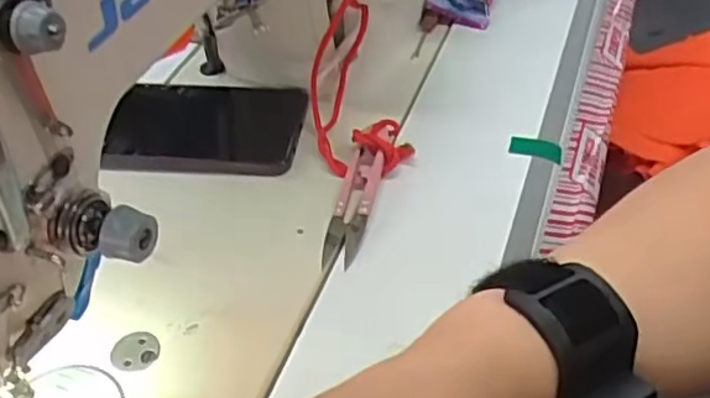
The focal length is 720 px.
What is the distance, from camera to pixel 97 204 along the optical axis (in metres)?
0.26

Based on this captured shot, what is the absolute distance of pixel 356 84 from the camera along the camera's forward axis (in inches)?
19.13

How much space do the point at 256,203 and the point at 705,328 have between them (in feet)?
0.85

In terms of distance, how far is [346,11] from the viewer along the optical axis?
42.8 centimetres

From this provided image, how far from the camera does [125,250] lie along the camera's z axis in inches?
9.71

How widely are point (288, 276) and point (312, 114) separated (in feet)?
0.43

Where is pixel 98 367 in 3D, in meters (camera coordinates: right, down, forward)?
(-0.129, 0.085, 0.360)

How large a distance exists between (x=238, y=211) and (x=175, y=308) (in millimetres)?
75

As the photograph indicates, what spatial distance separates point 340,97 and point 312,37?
0.05 m

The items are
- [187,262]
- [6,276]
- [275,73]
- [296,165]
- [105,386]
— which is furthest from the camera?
[275,73]

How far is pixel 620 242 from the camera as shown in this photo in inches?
10.61

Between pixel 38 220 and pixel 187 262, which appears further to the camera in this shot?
pixel 187 262

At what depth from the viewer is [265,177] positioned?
0.45 m

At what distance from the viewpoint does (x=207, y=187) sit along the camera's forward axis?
1.465 ft

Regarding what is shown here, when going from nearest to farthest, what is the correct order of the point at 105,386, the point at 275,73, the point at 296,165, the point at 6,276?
1. the point at 6,276
2. the point at 105,386
3. the point at 296,165
4. the point at 275,73

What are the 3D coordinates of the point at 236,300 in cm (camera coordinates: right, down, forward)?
(-6.3, 5.4, 38.2)

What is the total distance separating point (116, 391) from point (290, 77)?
241 mm

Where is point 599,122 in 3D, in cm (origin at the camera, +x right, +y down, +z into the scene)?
(16.4, -5.1, 48.1)

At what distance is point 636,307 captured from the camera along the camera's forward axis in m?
0.26

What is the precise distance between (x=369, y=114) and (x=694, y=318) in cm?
27.9

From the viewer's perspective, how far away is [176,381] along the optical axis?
0.35 meters

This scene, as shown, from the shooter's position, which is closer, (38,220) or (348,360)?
(38,220)

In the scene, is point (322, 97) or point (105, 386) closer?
point (105, 386)
